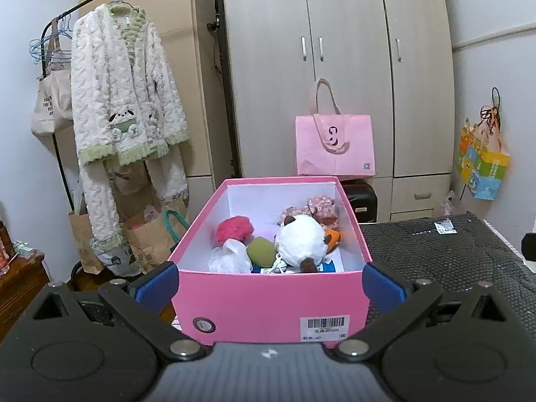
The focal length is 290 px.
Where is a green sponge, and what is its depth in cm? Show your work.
Pixel: (262, 254)
Edge pixels: (247, 252), (275, 252)
Size in the image = 275 − 247 = 28 px
Real size ≈ 4.1 cm
Distance from the camera = focal length × real size / size in the image = 290 × 4.1 / 28 = 42.5 cm
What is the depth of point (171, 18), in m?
1.135
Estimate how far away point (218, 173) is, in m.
1.454
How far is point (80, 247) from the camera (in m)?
1.266
